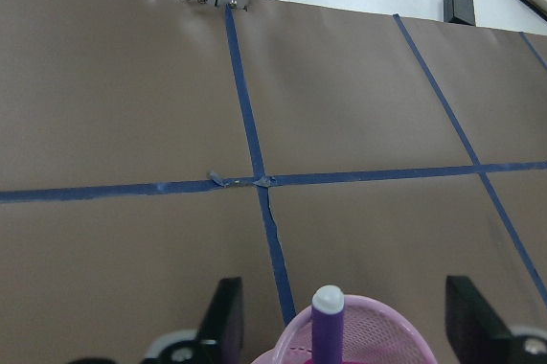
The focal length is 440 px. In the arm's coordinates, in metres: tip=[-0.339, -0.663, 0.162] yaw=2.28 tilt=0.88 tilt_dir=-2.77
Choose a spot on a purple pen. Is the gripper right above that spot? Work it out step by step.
Purple pen: at (328, 301)
Where the gripper would land: (287, 342)
Offset right in the image ≈ 0.012 m
Offset up in the image ≈ 0.014 m
Image right, in the arm's axes = (cos(yaw), sin(yaw)) = (cos(2.28), sin(2.28)) = (-0.651, 0.759)
Image up, in the arm's axes = (-sin(yaw), cos(yaw)) = (-0.759, -0.651)
Move = offset right × image right + offset up × image up = 0.012 × (-0.651, 0.759) + 0.014 × (-0.759, -0.651) = (-0.018, 0.000) m
Goal = tip + move = (-0.339, -0.663) + (-0.018, 0.000) = (-0.357, -0.663) m
Distance to move = √((-0.018)² + 0.000²) = 0.018 m
Lined up (within 0.02 m)? 0.018 < 0.02, so yes
